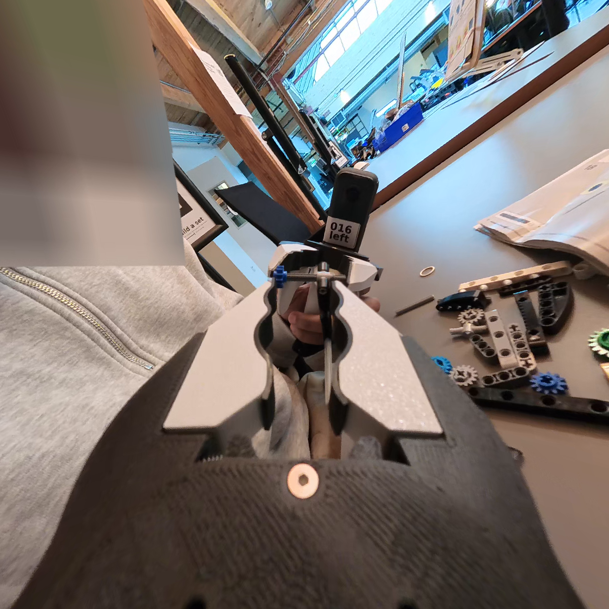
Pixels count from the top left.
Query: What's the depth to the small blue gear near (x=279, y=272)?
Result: 0.146 meters.
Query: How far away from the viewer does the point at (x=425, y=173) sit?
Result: 0.654 meters.
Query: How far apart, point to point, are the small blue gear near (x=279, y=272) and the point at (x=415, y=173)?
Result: 0.669 meters.
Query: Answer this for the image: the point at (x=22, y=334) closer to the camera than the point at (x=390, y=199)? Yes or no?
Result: Yes.
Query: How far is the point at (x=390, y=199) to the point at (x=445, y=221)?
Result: 0.368 meters.
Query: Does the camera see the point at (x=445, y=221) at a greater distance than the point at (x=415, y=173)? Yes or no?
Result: No.
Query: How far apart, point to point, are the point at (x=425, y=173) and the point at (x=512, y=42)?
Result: 4.109 meters.
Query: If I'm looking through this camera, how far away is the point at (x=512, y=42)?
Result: 2.950 meters.
